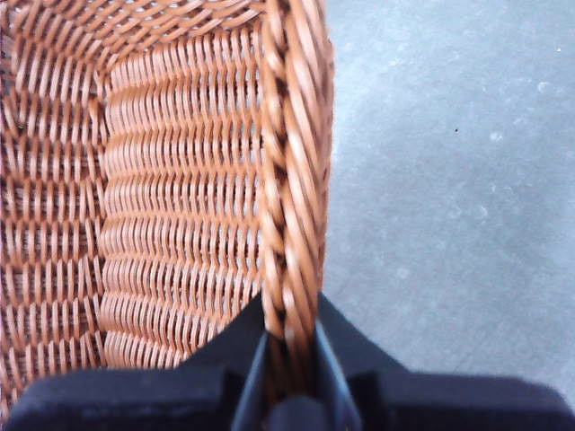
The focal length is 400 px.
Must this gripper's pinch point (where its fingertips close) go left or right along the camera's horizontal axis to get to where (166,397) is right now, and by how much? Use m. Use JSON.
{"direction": "left", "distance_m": 0.018}

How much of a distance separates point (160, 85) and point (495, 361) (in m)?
0.341

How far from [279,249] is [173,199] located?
0.117 meters

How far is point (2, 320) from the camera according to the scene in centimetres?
19.4

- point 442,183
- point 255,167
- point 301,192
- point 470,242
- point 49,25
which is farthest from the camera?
point 442,183

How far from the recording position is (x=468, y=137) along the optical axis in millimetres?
441

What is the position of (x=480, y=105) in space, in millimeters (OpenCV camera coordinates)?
(207, -122, 455)

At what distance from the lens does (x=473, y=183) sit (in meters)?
0.419

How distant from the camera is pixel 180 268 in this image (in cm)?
18.9

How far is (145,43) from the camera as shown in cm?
19.7

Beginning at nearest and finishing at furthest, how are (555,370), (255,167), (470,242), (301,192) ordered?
(301,192)
(255,167)
(555,370)
(470,242)

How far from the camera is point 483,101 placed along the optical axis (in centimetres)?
45.6

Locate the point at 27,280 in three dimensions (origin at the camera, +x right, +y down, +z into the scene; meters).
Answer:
(-0.131, 0.033, 0.200)

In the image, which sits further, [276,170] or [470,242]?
[470,242]

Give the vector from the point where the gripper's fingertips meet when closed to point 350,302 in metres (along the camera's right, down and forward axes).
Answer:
(0.054, 0.056, 0.270)

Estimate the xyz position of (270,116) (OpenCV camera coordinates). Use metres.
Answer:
(-0.006, -0.023, 0.094)

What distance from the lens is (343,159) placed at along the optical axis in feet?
1.509

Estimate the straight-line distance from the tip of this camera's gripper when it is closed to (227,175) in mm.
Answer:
78

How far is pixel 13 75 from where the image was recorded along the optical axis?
7.50 inches

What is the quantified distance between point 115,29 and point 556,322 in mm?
397

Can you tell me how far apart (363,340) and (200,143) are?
12.7 cm

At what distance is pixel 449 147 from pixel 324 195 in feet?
1.258

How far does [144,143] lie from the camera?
0.208m

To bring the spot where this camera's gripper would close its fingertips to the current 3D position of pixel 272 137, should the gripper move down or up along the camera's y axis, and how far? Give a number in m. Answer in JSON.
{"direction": "up", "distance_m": 0.047}

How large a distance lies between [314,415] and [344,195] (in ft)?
1.216

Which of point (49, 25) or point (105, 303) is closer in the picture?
point (49, 25)

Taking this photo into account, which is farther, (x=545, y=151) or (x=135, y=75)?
(x=545, y=151)
